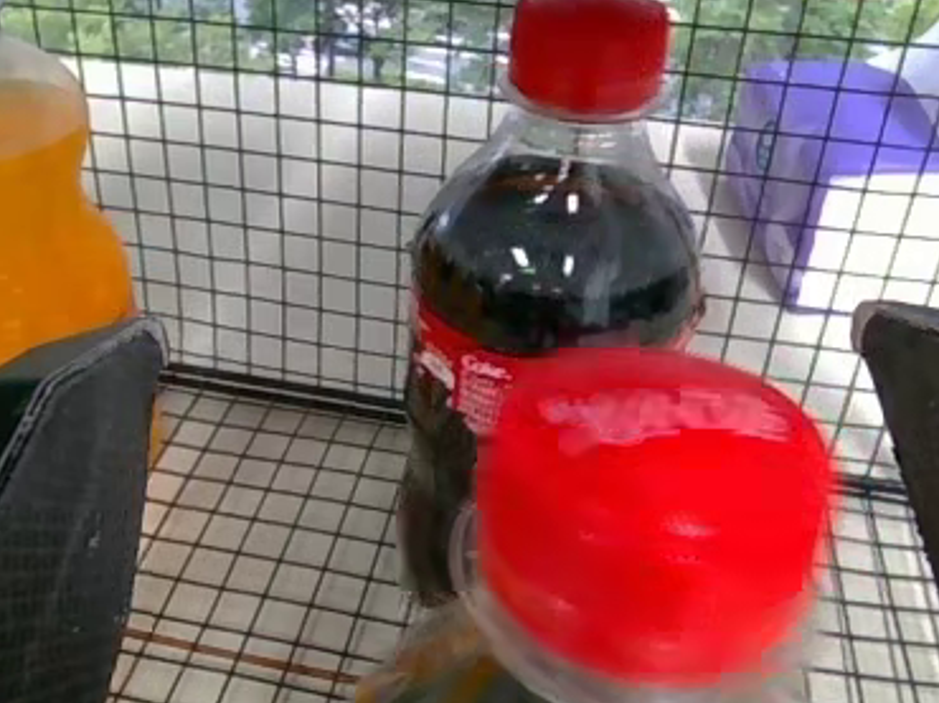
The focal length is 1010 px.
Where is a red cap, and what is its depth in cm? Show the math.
Position in the image: (653, 483)
Opposite edges: (477, 473), (817, 558)
Apparent size = sqrt((817 - 477)^2 + (558 - 473)^2) = 350 px
Actual size: about 2.4 cm
Distance from the camera = focal length * actual size / apparent size = 1010 * 2.4 / 350 = 6.9 cm
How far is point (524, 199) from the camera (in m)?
0.193
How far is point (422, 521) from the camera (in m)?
0.230
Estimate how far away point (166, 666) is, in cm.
25.1
